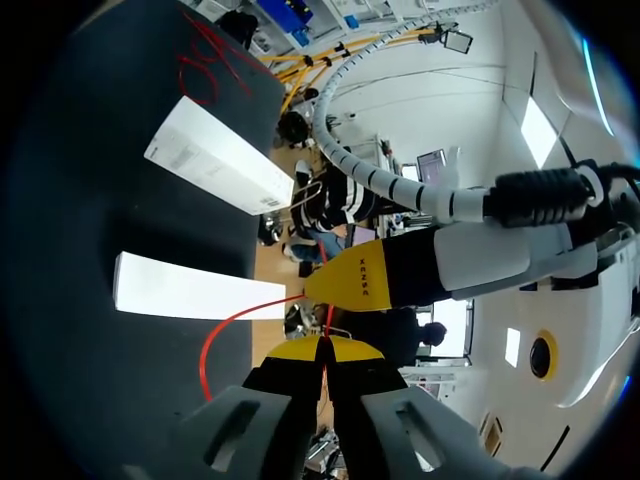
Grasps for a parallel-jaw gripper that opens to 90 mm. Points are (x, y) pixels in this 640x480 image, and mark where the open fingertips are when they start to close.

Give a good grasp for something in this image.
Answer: [[190, 348], [215, 353]]

